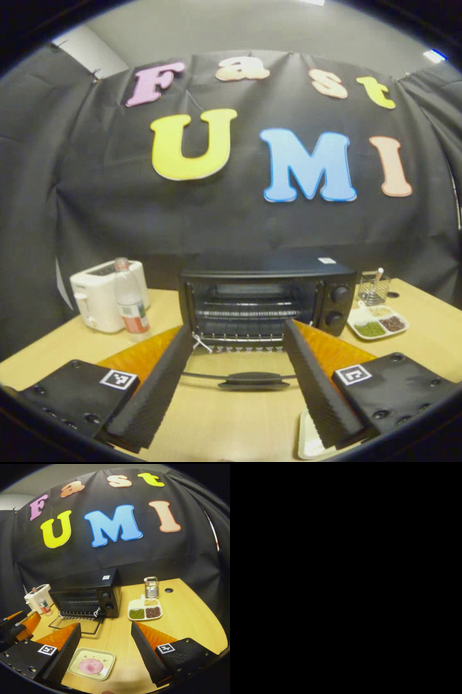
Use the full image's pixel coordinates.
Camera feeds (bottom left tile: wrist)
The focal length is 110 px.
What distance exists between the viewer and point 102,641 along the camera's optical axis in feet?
1.04

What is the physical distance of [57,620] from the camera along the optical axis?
0.45 metres

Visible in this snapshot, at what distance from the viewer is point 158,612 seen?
40.4 cm

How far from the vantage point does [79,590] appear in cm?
40.1

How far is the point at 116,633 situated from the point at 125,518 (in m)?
0.72

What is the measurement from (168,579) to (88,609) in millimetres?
600

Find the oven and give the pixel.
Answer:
(88, 596)

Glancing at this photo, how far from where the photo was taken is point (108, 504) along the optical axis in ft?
1.73

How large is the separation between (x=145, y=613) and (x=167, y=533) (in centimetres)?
58.1

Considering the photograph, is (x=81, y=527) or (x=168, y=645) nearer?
(x=168, y=645)

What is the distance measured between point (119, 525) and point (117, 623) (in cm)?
64.0

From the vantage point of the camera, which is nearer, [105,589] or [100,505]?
[105,589]

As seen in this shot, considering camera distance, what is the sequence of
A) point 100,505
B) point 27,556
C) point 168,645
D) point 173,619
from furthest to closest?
point 27,556
point 100,505
point 173,619
point 168,645

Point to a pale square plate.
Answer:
(79, 659)

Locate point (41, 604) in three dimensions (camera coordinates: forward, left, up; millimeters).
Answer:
(484, 445, -177)

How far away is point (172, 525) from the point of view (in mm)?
532

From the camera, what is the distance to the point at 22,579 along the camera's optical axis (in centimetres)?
71.8

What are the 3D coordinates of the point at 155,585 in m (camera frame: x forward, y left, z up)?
(0.533, -0.225, -0.040)

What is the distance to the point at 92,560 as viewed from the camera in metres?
0.70
